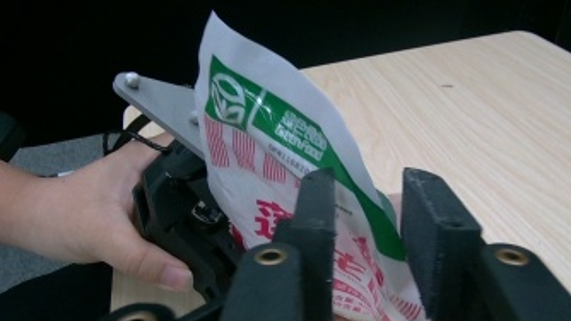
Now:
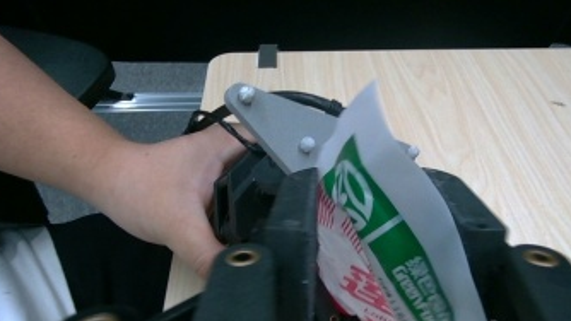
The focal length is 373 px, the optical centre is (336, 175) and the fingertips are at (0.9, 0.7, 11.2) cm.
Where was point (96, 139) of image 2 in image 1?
[10, 179]
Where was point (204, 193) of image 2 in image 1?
[125, 202]
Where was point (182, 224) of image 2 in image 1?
[106, 231]
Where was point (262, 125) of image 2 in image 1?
[152, 104]
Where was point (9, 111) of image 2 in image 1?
out of view
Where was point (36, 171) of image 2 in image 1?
out of view
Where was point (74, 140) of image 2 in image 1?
out of view
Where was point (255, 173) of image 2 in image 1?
[166, 165]
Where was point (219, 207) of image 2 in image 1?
[140, 208]
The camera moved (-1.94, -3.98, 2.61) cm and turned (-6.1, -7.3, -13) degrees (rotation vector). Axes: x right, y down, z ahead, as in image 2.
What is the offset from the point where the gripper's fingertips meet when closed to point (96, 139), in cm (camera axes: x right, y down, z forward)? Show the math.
In image 1: (10, 179)
Lens distortion: small
Corrected for the turn = (10, 179) rotated by (6.1, 7.3, 13) degrees = (93, 78)
Disparity in y = 78 - 139 = -61 px
Pixels from centre = 78 - 175 = -97 px
Depth = (focal length * move down - pixels from centre * move ahead) / disparity = (373 * (-3.98) - (-97) * 2.61) / (-61) = (-1484.54 - (-253.17)) / (-61) = -1231.37 / (-61) = 20.2 cm
Right of the camera = (x - centre x) * depth / focal length = (96 - 336) * 20.2 / 373 = -13.0 cm
Down from the camera = (y - centre y) * depth / focal length = (139 - 175) * 20.2 / 373 = -1.9 cm
Offset = (right, down, depth) - fingertips = (-13.0, -1.9, 20.2) - (0.9, 0.7, 11.2) = (-13.9, -2.6, 9.0) cm
Between the fingers? no
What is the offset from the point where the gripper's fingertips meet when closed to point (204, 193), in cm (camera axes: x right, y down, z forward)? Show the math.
In image 1: (125, 202)
Lens distortion: small
Corrected for the turn = (125, 202) rotated by (6.1, 7.3, 13) degrees = (186, 122)
Disparity in y = 122 - 193 = -71 px
Pixels from centre = 122 - 175 = -53 px
Depth = (focal length * move down - pixels from centre * move ahead) / disparity = (373 * (-3.98) - (-53) * 2.61) / (-71) = (-1484.54 - (-138.33)) / (-71) = -1346.21 / (-71) = 19.0 cm
Right of the camera = (x - centre x) * depth / focal length = (204 - 336) * 19.0 / 373 = -6.7 cm
Down from the camera = (y - centre y) * depth / focal length = (193 - 175) * 19.0 / 373 = 0.9 cm
Offset = (right, down, depth) - fingertips = (-6.7, 0.9, 19.0) - (0.9, 0.7, 11.2) = (-7.6, 0.2, 7.8) cm
Between the fingers? no
